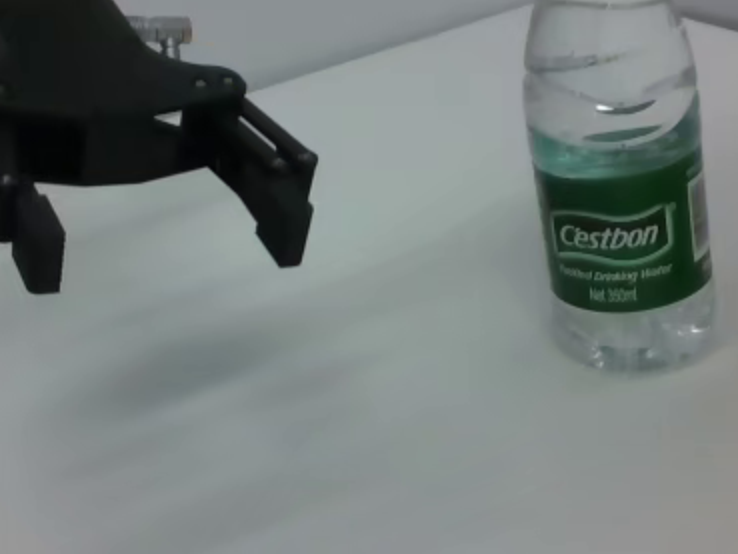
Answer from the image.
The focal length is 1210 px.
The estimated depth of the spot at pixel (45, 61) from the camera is 37.6 cm.
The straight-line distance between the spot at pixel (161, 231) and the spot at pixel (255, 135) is 29.0 cm.
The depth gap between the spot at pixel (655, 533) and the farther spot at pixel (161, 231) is 30.0 cm.
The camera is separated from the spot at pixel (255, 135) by 39.3 cm.
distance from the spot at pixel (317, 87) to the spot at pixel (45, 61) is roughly 49.4 cm
